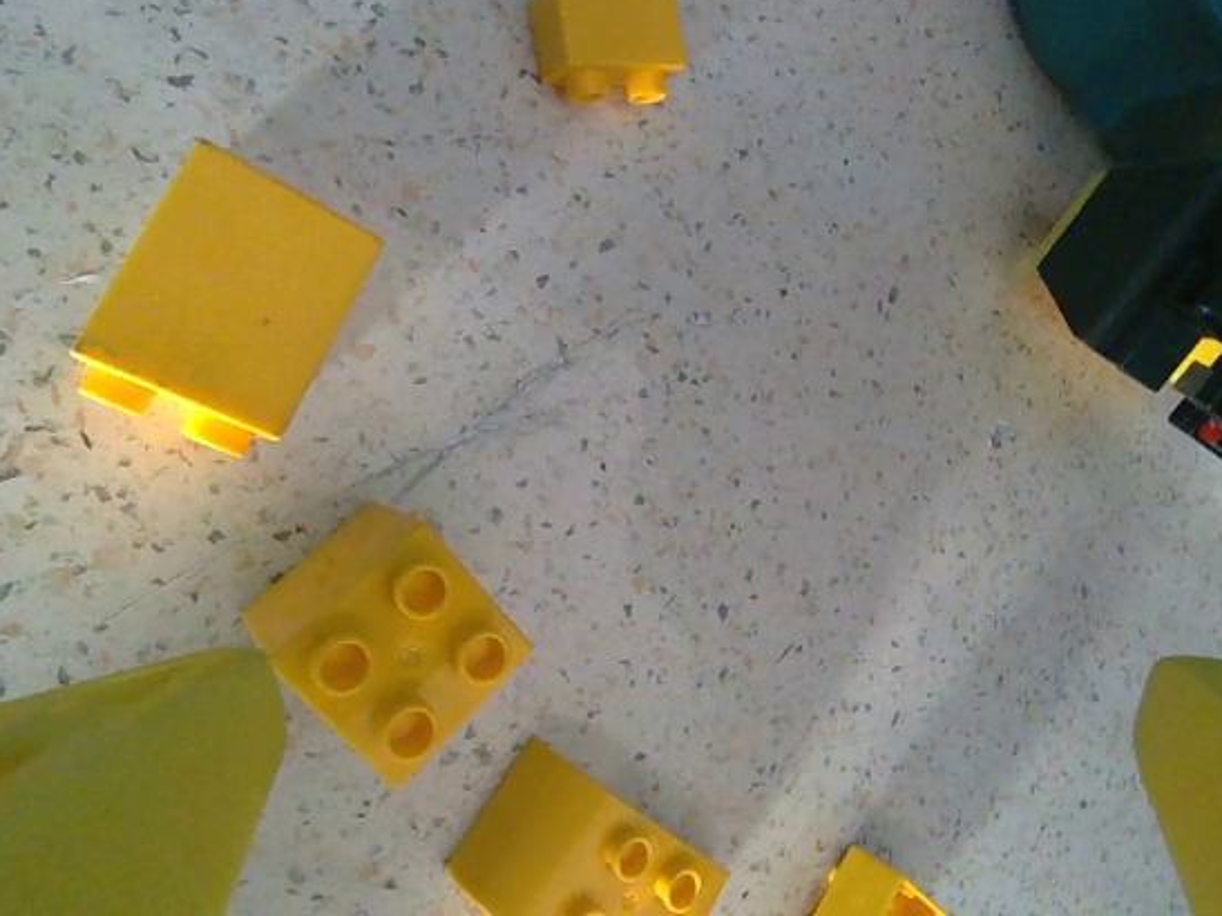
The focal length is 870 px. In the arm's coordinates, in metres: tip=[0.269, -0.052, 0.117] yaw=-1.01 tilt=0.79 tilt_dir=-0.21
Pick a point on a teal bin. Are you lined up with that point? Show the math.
Teal bin: at (1098, 1)
Where the gripper would land if lowered vertically: (480, 595)
Error right in the image ≈ 0.188 m
Error up in the image ≈ 0.158 m
Image right, in the arm's axes = (cos(yaw), sin(yaw)) = (cos(-1.01), sin(-1.01)) = (0.532, -0.847)
Image up, in the arm's axes = (-sin(yaw), cos(yaw)) = (0.847, 0.532)
Move = error right × image right + error up × image up = 0.188 × (0.532, -0.847) + 0.158 × (0.847, 0.532) = (0.234, -0.075) m
Target = tip + move = (0.269, -0.052) + (0.234, -0.075) = (0.503, -0.127) m
Distance to move = √(0.234² + (-0.075)²) = 0.246 m
Lined up (within 0.02 m)? 0.246 ≥ 0.02, so no
